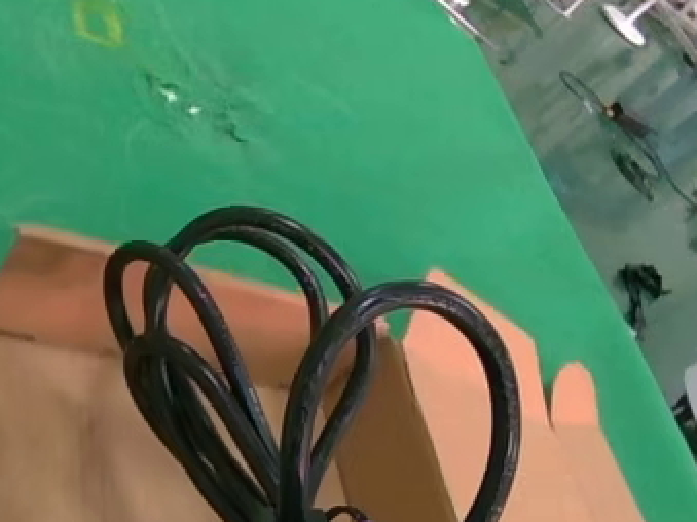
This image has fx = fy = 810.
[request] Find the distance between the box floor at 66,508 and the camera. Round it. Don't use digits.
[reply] twenty-seven centimetres
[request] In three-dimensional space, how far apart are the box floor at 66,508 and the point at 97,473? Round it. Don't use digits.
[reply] two centimetres
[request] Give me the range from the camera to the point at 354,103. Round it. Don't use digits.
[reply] sixty centimetres
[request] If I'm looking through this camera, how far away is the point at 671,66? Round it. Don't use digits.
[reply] five hundred thirty centimetres
